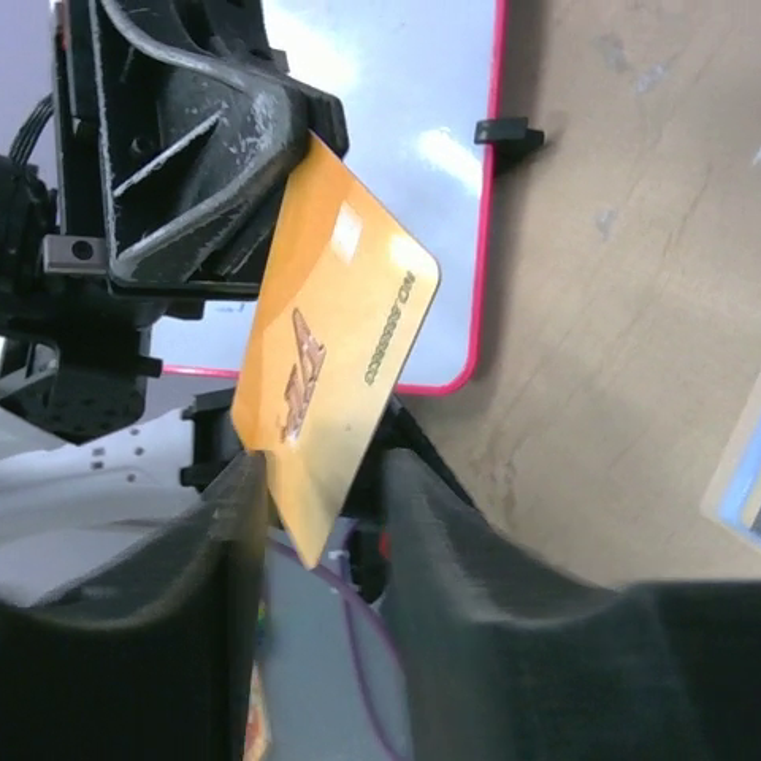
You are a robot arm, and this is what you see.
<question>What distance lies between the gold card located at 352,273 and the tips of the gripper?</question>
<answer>4.4 centimeters</answer>
